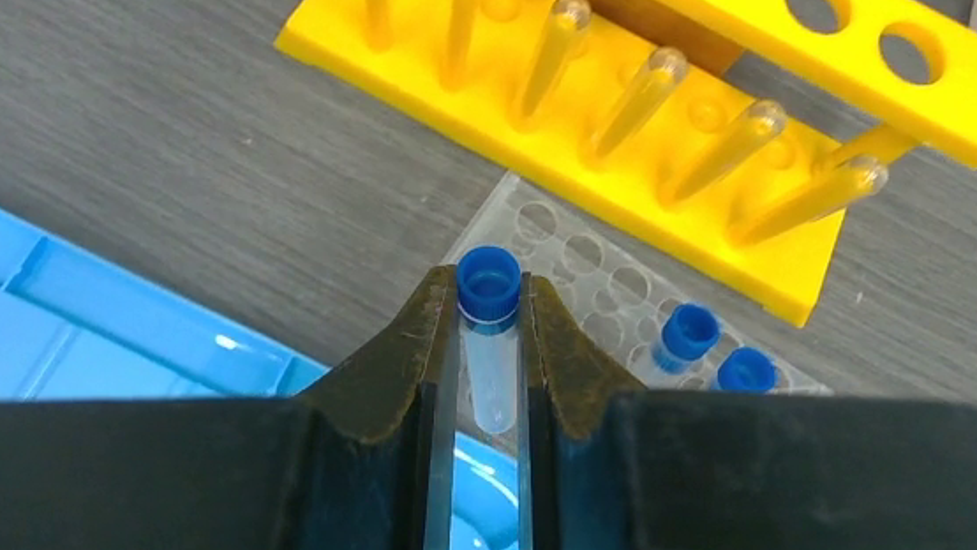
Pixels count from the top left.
[request] Between saying the vial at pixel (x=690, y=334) is on the photo's right and saying it is on the photo's left, which is accurate, the first or the second?
Options: the second | the first
[reply] the first
[request] To carry the blue cap at pixel (x=485, y=268) over to the vial, should the arm head toward the left side of the frame?
Options: no | yes
[reply] no
[request] If only the left half of the picture were blacked out, would the yellow holed tube rack at pixel (x=697, y=166) be mostly blacked out too?
Options: yes | no
[reply] no
